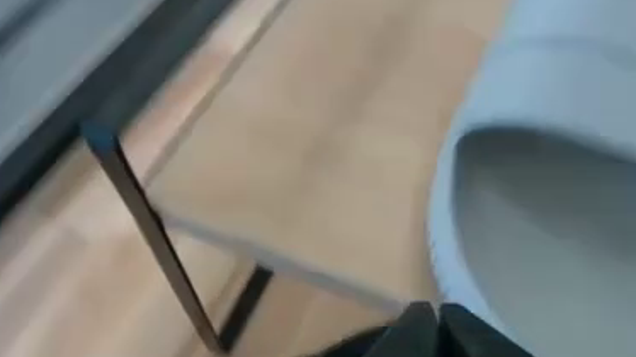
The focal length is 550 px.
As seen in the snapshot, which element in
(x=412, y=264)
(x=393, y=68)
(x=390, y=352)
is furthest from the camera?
(x=393, y=68)

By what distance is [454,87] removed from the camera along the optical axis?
20.6 centimetres

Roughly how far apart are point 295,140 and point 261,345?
0.547 ft

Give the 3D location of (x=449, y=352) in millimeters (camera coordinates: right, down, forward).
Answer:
(21, 28, 85)

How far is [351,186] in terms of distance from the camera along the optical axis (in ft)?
0.594

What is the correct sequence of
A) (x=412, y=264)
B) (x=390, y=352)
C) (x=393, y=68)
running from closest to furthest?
(x=390, y=352) → (x=412, y=264) → (x=393, y=68)

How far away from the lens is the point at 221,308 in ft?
1.085

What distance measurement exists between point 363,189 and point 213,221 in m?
0.048

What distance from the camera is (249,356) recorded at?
31.2 centimetres

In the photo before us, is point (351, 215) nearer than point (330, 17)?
Yes

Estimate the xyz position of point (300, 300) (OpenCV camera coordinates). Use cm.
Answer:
(-1.0, 7.4, 33.2)

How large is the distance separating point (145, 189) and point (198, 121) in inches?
1.20

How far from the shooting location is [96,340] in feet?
1.060

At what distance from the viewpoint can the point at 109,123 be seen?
15.5 centimetres

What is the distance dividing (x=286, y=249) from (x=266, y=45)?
0.089 meters

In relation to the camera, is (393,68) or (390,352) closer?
(390,352)

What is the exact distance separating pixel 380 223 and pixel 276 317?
174 millimetres

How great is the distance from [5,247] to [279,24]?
0.249 m

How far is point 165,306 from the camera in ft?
1.095

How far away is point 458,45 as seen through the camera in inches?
8.67

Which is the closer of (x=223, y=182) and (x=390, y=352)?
(x=390, y=352)

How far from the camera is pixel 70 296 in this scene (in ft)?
1.120

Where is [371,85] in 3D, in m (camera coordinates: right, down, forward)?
(0.020, -0.034, 0.207)
